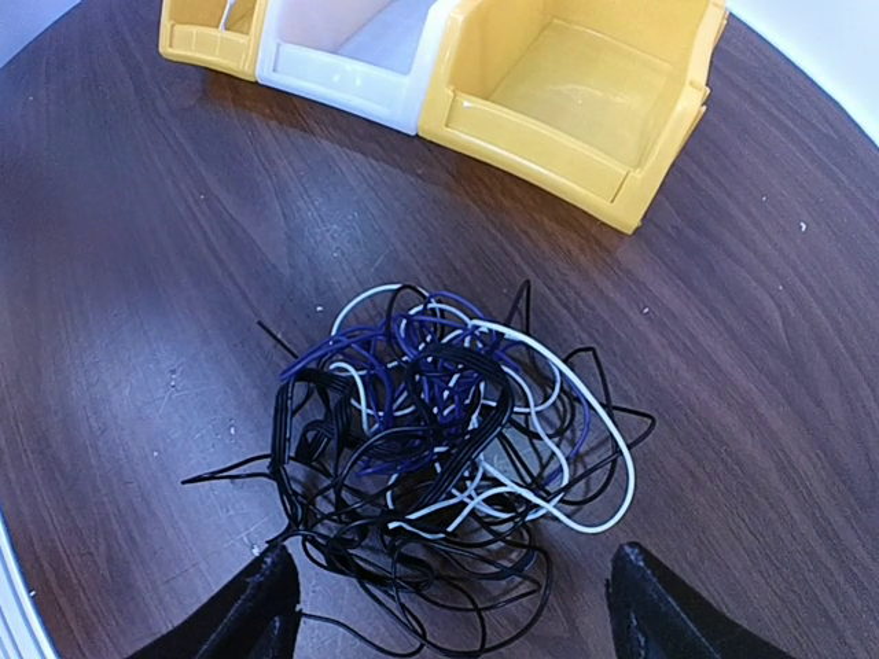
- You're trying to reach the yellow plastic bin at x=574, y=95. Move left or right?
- That's right.
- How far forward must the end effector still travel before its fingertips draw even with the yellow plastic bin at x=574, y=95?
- 9.2 in forward.
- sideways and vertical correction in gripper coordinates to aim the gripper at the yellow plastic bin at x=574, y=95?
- Move the gripper 3.1 in right and 4.5 in up.
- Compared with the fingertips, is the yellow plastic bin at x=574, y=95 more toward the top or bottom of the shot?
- The yellow plastic bin at x=574, y=95 is nearer the top of the shot than the fingertips.
